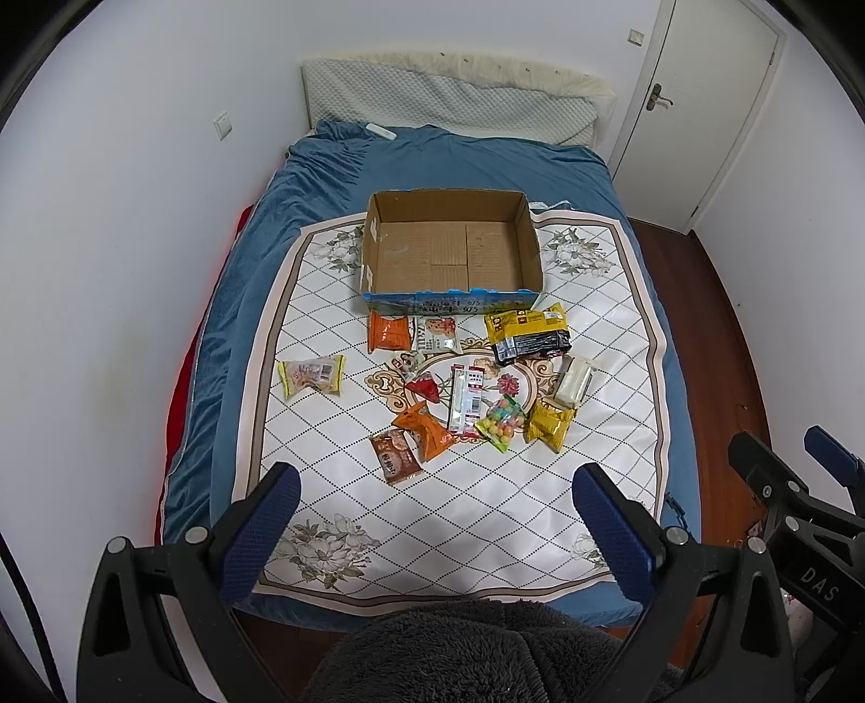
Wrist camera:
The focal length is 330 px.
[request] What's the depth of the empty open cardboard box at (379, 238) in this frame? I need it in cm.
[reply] Close to 58.5 centimeters.
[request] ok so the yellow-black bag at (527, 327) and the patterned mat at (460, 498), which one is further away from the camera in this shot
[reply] The yellow-black bag is farther.
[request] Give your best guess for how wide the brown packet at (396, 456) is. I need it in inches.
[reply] Around 1.9 inches across.
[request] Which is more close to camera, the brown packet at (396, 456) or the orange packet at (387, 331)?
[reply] The brown packet is closer to the camera.
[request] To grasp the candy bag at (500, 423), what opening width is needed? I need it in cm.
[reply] About 7.1 centimeters across.
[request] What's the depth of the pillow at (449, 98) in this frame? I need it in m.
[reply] The depth is 1.222 meters.
